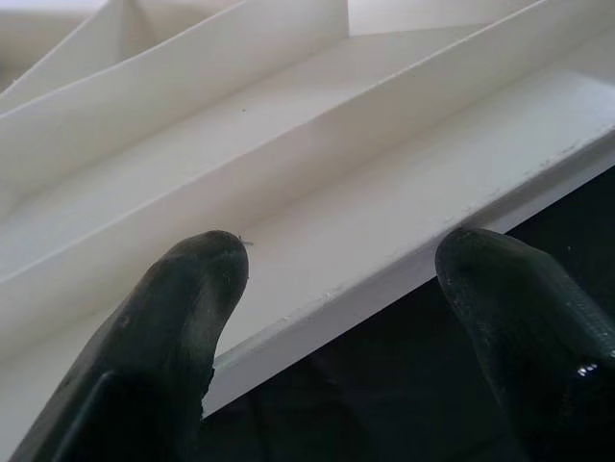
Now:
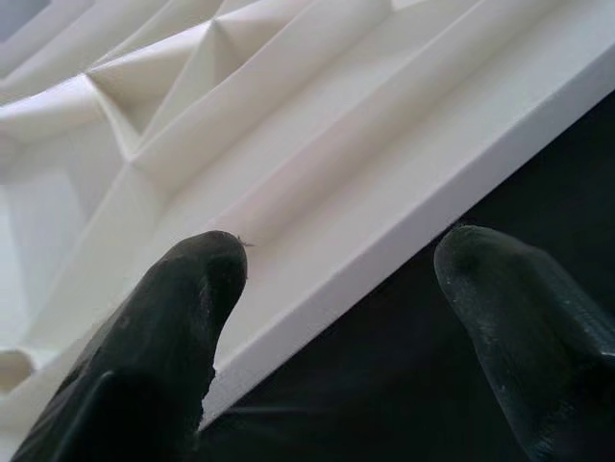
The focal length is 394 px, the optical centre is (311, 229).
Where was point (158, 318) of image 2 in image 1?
on the gripper
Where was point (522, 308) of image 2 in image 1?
on the gripper
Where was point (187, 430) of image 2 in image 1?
on the gripper
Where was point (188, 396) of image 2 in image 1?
on the gripper
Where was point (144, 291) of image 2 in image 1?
on the gripper
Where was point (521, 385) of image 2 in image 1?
on the gripper
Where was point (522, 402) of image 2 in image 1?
on the gripper
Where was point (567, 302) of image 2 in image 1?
on the gripper
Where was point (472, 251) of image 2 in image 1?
on the gripper
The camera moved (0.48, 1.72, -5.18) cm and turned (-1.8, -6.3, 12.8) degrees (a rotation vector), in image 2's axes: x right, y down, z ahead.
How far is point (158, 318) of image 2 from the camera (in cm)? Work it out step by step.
In image 1: it moves with the camera, so can't triangulate
Estimated depth ≈ 6.2 cm
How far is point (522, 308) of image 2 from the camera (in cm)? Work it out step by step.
In image 1: it moves with the camera, so can't triangulate
Estimated depth ≈ 6.7 cm
